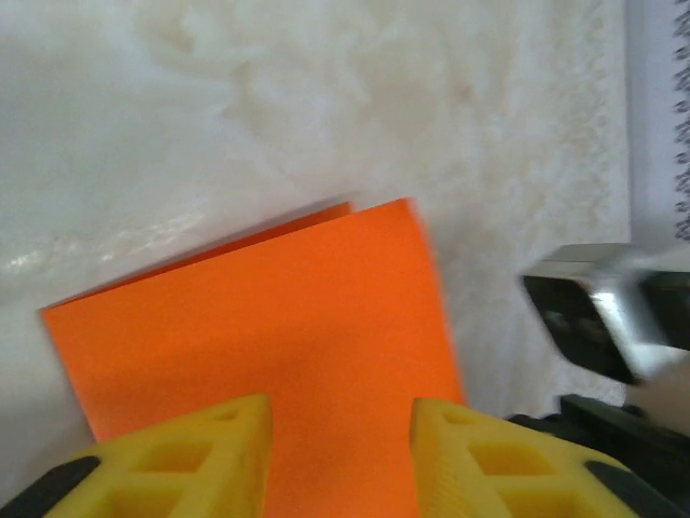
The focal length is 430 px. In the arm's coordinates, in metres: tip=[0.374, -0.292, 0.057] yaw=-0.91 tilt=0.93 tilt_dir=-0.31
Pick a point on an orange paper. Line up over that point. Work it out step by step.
Orange paper: pixel (217, 344)
Where the gripper would land: (263, 392)
Gap right in the picture ≈ -0.012 m
Gap up in the picture ≈ 0.013 m
Picture right, in the arm's axes = (cos(yaw), sin(yaw)) = (cos(-0.91), sin(-0.91)) = (0.614, -0.790)
Picture up, in the arm's axes = (-sin(yaw), cos(yaw)) = (0.790, 0.614)
Move = gap right · picture right + gap up · picture up = -0.012 · (0.614, -0.790) + 0.013 · (0.790, 0.614) = (0.003, 0.017) m
Target = tip + move = (0.374, -0.292) + (0.003, 0.017) = (0.377, -0.275) m
Length of the move = √(0.003² + 0.017²) = 0.017 m
Already lined up (within 0.02 m)? 0.017 < 0.02, so yes
